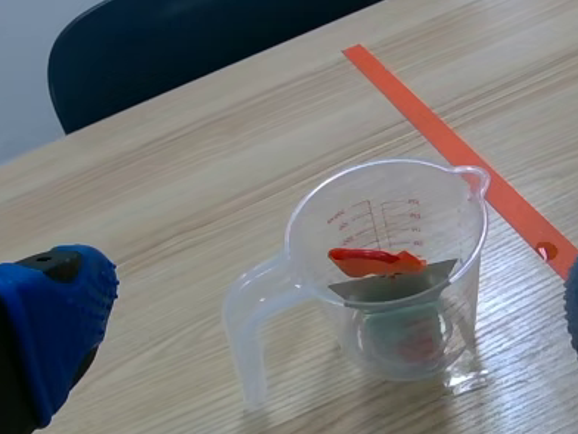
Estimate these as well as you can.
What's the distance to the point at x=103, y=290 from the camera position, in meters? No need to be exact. The depth is 0.11 m.
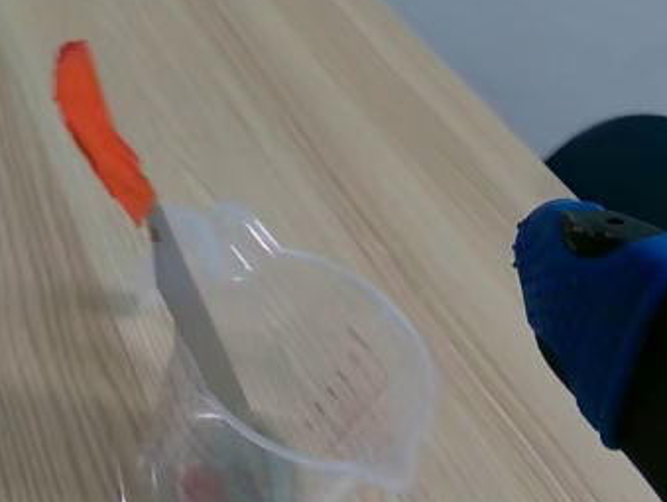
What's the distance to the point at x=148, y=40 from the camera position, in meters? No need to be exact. The depth is 0.53 m.
